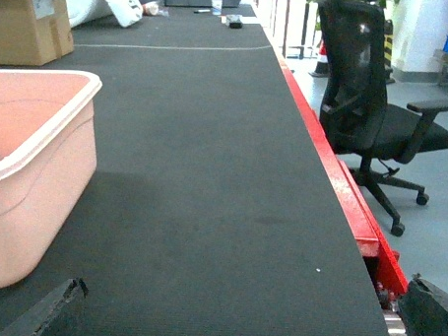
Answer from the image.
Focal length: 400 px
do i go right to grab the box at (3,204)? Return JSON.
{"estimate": false}
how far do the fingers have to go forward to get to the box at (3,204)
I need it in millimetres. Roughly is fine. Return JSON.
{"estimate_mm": 214}
